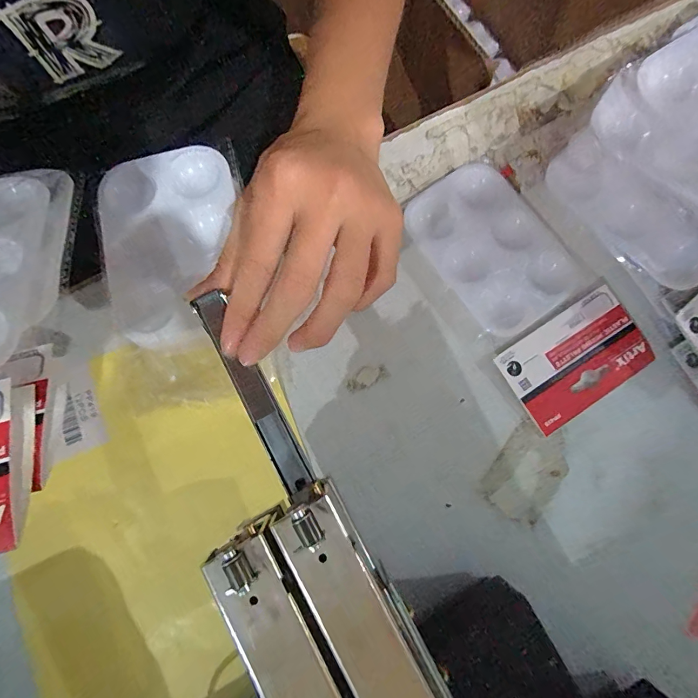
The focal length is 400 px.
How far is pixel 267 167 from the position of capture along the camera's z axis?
6.46 inches

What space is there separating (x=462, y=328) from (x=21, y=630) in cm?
34.0

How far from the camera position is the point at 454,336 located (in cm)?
28.4

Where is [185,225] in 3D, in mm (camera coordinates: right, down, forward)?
(-103, -78, 251)

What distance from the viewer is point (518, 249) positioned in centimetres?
28.7

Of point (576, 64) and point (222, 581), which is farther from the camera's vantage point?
point (576, 64)

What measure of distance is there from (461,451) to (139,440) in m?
0.219

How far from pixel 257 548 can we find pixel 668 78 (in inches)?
13.82

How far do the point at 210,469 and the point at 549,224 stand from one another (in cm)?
30.1

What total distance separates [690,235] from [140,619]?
1.391ft

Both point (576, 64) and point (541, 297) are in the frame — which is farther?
point (576, 64)

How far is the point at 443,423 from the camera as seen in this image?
277mm

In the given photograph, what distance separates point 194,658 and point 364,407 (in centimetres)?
18.7

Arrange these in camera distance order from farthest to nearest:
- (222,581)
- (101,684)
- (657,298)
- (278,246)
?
1. (657,298)
2. (101,684)
3. (278,246)
4. (222,581)

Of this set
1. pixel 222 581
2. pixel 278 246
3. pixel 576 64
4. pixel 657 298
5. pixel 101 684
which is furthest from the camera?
pixel 576 64

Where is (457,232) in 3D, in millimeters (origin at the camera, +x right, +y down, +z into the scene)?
(80, -86, 292)

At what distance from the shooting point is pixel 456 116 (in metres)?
0.325

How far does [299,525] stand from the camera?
0.148 m

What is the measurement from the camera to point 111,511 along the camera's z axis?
10.18 inches

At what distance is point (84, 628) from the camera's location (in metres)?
0.243

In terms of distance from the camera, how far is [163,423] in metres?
0.271

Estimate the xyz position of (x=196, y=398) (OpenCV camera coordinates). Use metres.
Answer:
(-0.105, 0.034, 0.273)

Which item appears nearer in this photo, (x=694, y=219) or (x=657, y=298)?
(x=694, y=219)
